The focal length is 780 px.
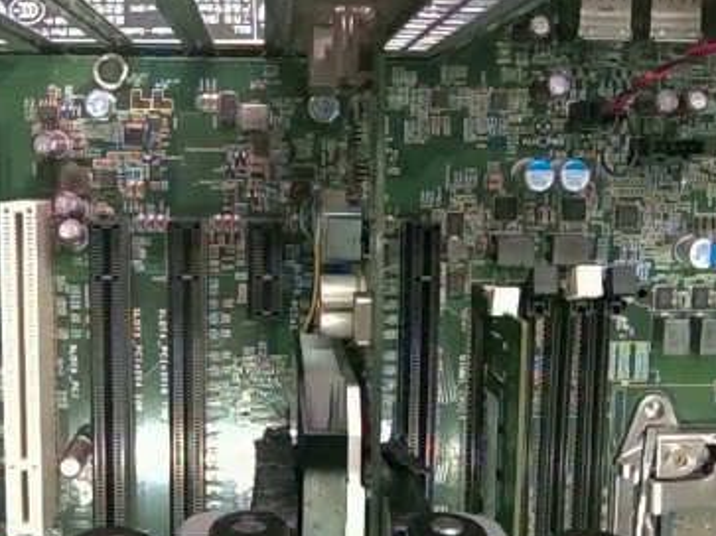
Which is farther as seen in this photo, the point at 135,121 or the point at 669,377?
the point at 669,377

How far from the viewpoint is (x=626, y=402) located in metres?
0.22

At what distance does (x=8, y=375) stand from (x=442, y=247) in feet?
0.38

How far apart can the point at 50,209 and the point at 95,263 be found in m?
0.02

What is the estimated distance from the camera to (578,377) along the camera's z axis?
0.22 metres

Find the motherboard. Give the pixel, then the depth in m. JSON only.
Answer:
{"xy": [182, 134], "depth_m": 0.199}

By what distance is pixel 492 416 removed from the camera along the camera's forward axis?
0.22 meters

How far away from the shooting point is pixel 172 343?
0.20 metres

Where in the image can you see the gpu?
(330, 432)

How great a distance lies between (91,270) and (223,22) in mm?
77

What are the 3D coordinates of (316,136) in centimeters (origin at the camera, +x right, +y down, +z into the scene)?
(-1.1, -3.5, 20.4)

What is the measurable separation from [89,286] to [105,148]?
36mm

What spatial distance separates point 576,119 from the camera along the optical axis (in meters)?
0.21

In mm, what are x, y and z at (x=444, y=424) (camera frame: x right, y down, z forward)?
(23, 42, 217)

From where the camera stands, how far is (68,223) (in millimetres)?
191

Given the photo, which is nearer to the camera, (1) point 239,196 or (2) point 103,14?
(2) point 103,14

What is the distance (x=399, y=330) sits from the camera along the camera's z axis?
21.1 cm

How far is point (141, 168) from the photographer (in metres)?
0.20

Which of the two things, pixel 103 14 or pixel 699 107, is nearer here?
pixel 103 14
